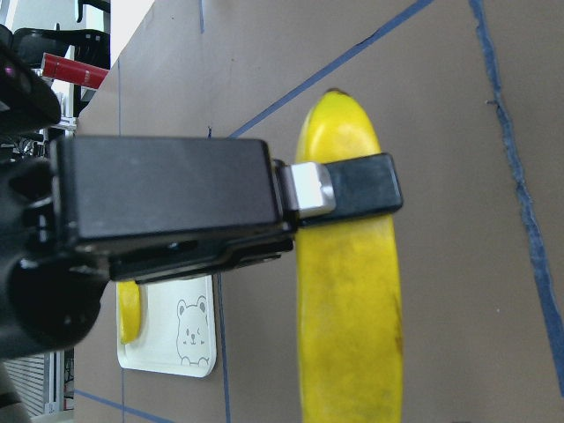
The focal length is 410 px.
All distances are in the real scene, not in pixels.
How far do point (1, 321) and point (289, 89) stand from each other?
41.7 centimetres

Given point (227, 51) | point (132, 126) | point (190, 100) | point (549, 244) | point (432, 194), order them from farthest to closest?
point (132, 126), point (190, 100), point (227, 51), point (432, 194), point (549, 244)

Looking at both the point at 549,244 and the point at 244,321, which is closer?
the point at 549,244

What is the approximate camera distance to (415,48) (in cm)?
34.7

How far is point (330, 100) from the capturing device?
148 millimetres

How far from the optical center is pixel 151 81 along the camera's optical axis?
82.0cm

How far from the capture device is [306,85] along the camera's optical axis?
1.485ft

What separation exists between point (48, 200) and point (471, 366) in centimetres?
29.4

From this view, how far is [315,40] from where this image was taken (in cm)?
44.5

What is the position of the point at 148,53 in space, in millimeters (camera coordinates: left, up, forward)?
(277, 323, 839)

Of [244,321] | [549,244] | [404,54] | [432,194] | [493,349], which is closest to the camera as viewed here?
[549,244]

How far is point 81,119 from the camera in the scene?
4.109 feet

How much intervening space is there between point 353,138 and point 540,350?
216 mm

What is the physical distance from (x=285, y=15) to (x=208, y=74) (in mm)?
185

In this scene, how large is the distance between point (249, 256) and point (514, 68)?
0.255 m

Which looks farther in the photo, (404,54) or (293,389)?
(293,389)

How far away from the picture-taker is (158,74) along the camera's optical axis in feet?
2.603

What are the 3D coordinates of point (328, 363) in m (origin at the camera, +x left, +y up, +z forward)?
(-0.015, -0.051, 0.134)

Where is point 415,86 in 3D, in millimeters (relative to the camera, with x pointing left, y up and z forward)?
(-112, 104, 344)

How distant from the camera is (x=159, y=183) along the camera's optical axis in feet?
0.308

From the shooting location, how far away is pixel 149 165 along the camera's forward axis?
9.4 centimetres

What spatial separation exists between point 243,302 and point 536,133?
1.210 feet

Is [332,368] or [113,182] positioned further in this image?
[332,368]
